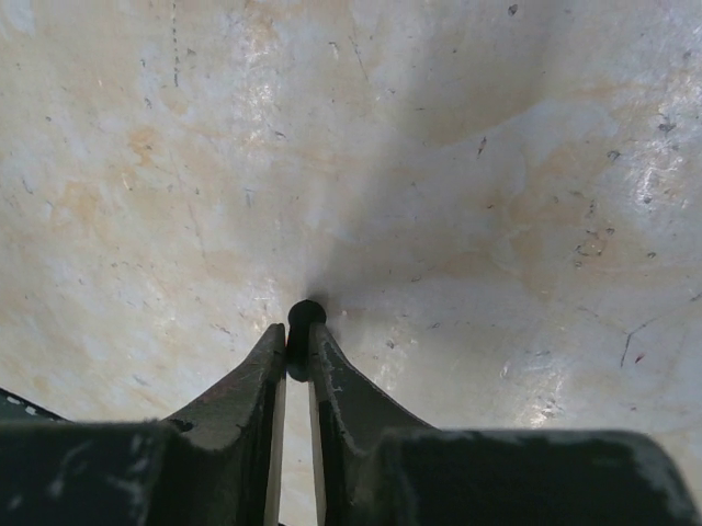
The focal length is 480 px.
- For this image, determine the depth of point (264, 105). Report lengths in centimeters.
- I'd say 12.9 centimeters.
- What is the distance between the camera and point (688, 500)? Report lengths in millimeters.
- Estimated at 33 millimeters.
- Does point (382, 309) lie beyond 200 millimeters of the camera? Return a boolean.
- false
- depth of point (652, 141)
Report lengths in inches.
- Roughly 4.1 inches from the viewpoint.
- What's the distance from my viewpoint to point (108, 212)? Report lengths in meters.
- About 0.174 meters.
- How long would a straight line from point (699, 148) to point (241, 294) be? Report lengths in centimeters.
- Somewhere around 13.5 centimeters.
